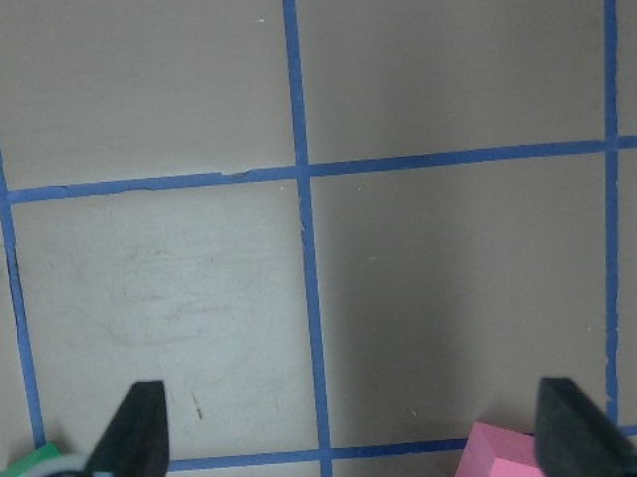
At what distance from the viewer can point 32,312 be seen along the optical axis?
497mm

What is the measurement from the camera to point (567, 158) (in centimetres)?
48.2

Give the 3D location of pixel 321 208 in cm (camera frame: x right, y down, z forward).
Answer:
(0.2, -2.3, 48.6)

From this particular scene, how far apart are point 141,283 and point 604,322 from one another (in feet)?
1.23

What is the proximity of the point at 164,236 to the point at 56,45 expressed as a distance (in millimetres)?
166

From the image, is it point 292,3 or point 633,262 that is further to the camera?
point 633,262

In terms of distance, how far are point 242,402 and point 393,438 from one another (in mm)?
130

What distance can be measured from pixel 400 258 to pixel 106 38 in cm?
28.3

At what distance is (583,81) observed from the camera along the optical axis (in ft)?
1.55

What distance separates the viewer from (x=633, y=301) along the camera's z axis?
1.637 feet

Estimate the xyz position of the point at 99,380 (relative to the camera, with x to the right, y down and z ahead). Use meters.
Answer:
(-0.181, 0.117, 0.506)

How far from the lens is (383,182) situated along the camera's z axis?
1.587ft

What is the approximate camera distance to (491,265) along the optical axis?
494mm

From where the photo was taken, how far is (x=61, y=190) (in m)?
0.48

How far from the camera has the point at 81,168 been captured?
1.574 ft

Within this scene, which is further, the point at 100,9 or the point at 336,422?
the point at 336,422

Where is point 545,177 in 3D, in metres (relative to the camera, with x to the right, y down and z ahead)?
(0.176, -0.048, 0.484)

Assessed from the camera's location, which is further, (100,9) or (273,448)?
(273,448)

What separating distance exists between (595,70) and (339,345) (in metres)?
0.29

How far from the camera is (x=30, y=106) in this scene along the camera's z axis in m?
0.47

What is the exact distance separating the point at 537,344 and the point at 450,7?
0.27 meters
